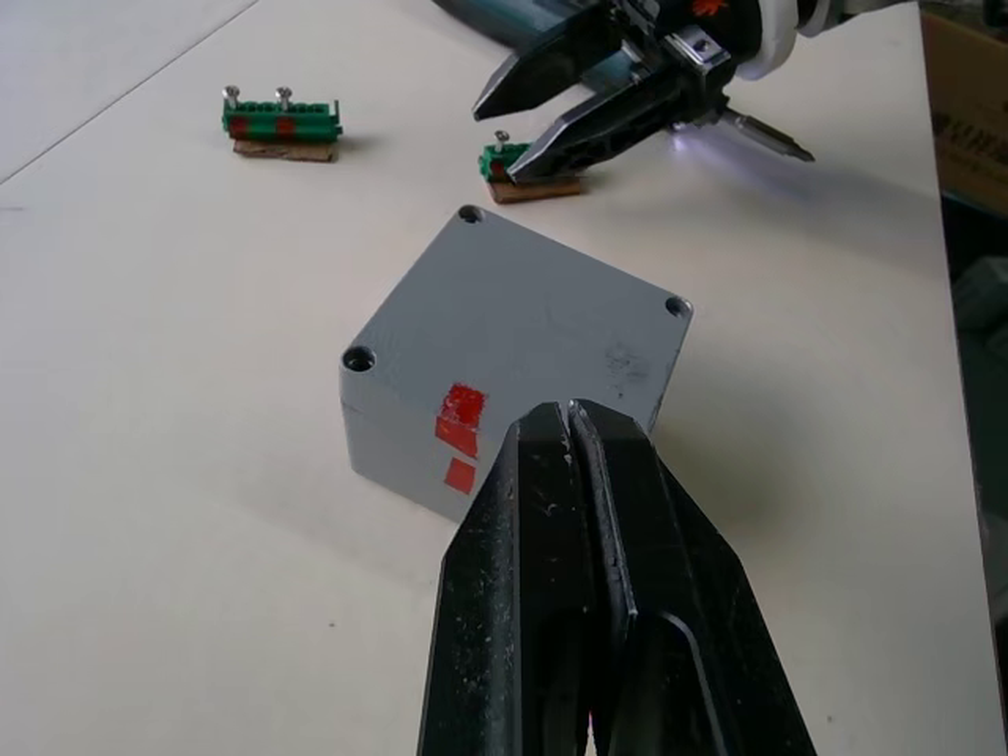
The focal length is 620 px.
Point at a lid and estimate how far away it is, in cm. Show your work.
Location: (544, 315)
Opposite edges: (441, 516), (563, 244)
Size in pixels = √((563 - 441)² + (516 - 244)²) = 298 px
Actual size ≈ 9.0 cm
Depth = focal length × actual size / size in pixels = 620 × 9.0 / 298 = 18.7 cm
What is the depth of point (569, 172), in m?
0.26
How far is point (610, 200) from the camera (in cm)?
28.2
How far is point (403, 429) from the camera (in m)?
0.16
